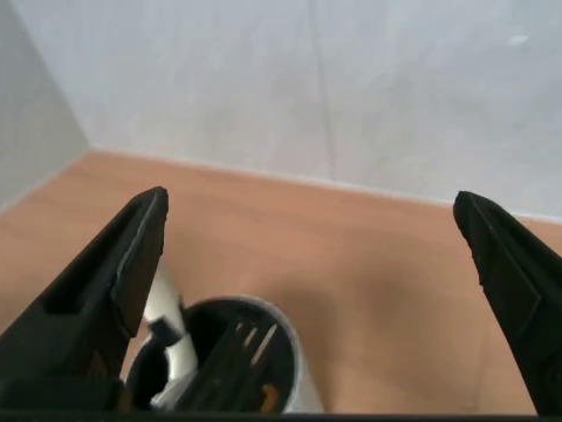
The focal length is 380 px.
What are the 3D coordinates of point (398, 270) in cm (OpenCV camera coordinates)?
(18.8, 9.4, 61.2)

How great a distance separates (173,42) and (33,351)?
77.8 cm

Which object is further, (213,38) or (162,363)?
(213,38)

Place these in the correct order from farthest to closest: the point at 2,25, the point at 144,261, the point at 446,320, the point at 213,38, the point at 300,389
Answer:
1. the point at 2,25
2. the point at 213,38
3. the point at 446,320
4. the point at 300,389
5. the point at 144,261

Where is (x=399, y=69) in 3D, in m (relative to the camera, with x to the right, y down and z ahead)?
(0.175, -0.207, 0.561)

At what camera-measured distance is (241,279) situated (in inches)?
25.98

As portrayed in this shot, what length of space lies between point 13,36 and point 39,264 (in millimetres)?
556

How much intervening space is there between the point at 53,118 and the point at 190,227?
0.571 metres

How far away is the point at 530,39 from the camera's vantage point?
1.505 ft

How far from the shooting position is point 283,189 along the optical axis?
83.3cm

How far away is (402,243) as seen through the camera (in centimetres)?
65.3

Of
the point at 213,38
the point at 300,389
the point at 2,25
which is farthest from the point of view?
the point at 2,25

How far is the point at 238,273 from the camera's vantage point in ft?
2.204

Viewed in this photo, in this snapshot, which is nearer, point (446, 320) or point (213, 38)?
point (446, 320)

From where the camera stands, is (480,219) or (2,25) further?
(2,25)

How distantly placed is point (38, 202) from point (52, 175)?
9.9cm

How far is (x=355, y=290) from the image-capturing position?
596 mm

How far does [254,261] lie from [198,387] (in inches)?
15.77

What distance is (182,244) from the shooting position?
0.767 meters

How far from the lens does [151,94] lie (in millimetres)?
875

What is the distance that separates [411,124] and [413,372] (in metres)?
0.363

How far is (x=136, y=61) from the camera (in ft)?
2.717

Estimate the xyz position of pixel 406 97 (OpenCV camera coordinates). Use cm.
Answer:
(19.1, -17.2, 58.0)
